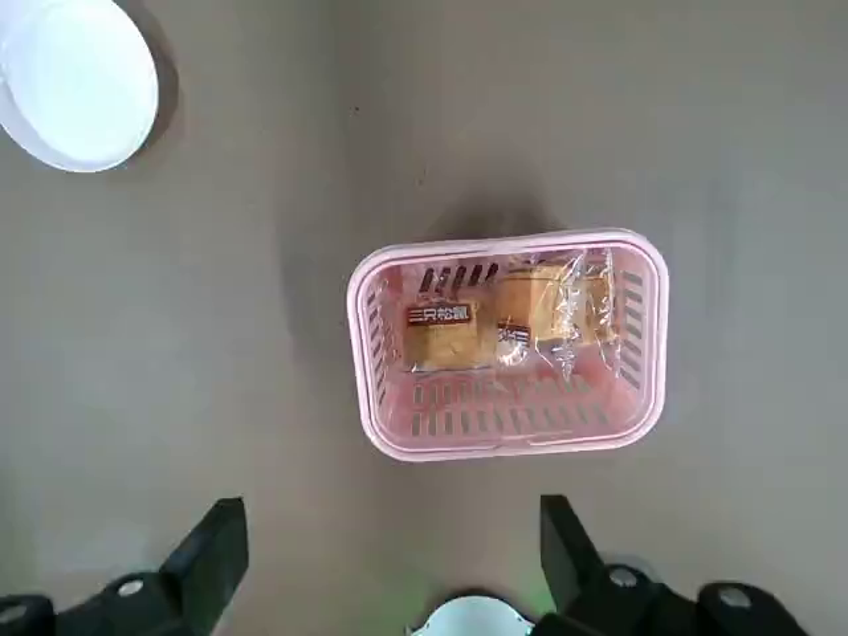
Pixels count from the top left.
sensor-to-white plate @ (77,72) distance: 540 mm
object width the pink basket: 277 mm
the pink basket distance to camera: 531 mm
